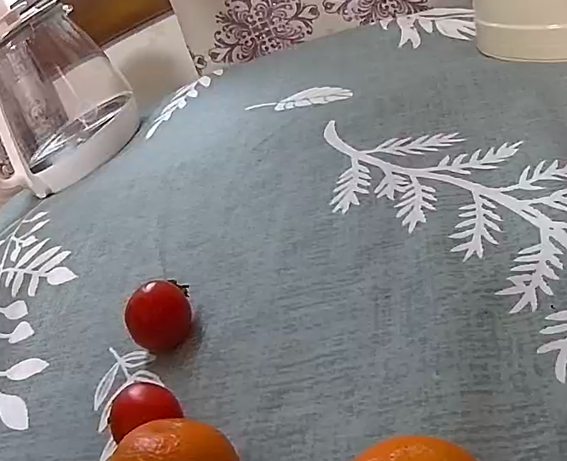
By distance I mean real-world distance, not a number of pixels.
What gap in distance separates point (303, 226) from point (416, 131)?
0.093 metres

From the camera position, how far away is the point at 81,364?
0.799 ft

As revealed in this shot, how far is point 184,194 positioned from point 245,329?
0.527 ft

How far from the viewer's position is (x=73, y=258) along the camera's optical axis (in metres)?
0.352

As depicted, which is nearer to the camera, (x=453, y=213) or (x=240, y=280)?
(x=453, y=213)

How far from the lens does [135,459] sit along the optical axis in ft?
0.430

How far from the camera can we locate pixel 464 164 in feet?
0.810

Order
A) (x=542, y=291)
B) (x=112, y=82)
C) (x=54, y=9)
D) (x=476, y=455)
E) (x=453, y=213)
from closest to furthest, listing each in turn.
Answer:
(x=476, y=455) → (x=542, y=291) → (x=453, y=213) → (x=54, y=9) → (x=112, y=82)

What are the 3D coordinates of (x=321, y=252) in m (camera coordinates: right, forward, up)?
(0.016, 0.230, -0.010)

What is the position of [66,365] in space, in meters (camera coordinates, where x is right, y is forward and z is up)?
(-0.115, 0.251, -0.062)

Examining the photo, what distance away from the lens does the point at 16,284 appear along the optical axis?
37.4 cm

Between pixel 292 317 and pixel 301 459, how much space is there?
0.214 ft

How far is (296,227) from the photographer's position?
255mm

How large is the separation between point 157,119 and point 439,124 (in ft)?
1.188

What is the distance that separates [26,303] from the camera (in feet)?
1.102

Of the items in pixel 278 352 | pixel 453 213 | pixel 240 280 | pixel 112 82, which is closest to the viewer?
pixel 278 352

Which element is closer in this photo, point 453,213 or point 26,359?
point 453,213

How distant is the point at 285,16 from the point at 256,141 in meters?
0.335

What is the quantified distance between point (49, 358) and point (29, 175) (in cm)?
33.6

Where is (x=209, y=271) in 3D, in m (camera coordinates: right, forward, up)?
(-0.037, 0.258, -0.019)

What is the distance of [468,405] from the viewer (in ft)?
0.449

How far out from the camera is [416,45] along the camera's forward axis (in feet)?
1.476

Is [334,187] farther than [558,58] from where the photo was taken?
No
